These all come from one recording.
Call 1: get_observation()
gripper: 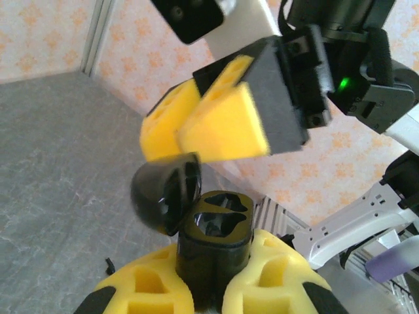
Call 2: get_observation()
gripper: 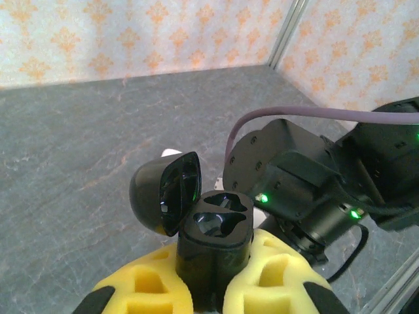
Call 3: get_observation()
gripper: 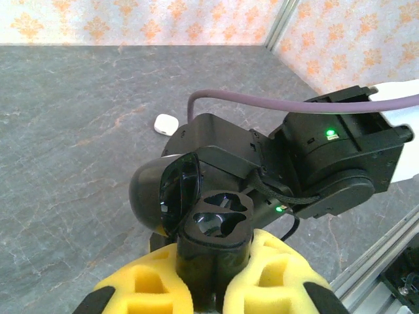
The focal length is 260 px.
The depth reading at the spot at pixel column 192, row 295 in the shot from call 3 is 6.9 cm.
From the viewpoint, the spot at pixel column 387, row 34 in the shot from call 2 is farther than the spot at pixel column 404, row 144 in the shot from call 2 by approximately 50.5 cm.
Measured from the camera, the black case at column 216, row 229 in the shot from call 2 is 8.2 cm away.
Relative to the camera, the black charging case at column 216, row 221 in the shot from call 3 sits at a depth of 8.3 cm.
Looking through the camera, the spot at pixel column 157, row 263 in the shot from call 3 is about 7.4 cm away.
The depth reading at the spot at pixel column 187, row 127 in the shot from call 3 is 20.4 cm.
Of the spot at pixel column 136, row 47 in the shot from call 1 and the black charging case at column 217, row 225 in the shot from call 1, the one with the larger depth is the spot at pixel column 136, row 47 in the shot from call 1.
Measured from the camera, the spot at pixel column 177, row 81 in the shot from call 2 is 73.7 cm away.
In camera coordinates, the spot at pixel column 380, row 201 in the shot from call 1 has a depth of 40.9 cm.
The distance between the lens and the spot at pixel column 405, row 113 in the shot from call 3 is 17.1 cm.
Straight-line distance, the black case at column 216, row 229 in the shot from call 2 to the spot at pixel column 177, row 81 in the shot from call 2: 70.3 cm.
